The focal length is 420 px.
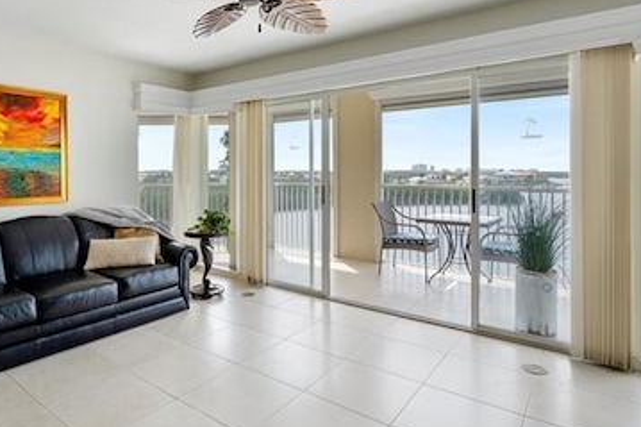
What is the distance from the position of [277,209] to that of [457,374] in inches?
102

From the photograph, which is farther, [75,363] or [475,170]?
[475,170]

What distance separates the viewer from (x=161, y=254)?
3.98 metres

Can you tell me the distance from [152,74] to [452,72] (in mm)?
3327

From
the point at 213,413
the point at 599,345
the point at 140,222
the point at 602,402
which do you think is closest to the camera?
the point at 213,413

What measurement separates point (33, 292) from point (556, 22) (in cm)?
413

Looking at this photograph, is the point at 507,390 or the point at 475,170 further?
the point at 475,170

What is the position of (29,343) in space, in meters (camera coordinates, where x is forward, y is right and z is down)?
(2.70, -1.99, 0.88)

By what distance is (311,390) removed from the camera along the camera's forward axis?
104 inches

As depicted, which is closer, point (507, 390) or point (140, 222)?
point (507, 390)

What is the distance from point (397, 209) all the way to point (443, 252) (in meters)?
0.79

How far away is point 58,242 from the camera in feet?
11.5

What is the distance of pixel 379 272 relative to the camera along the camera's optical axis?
563 centimetres

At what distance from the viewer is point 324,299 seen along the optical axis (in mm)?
4527

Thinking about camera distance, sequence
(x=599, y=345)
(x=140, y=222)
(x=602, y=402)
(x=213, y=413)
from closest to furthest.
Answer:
(x=213, y=413) < (x=602, y=402) < (x=599, y=345) < (x=140, y=222)

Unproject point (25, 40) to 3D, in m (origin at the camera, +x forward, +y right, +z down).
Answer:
(3.44, -2.76, -1.62)

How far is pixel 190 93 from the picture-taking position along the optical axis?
514cm

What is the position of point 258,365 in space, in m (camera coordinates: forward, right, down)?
(2.92, -0.46, 1.00)

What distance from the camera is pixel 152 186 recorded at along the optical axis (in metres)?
5.36

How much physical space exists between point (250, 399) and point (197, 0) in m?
2.70

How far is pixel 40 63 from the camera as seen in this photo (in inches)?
141

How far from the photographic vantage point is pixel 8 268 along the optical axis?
3142 millimetres

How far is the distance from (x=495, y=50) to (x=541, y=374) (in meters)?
2.26
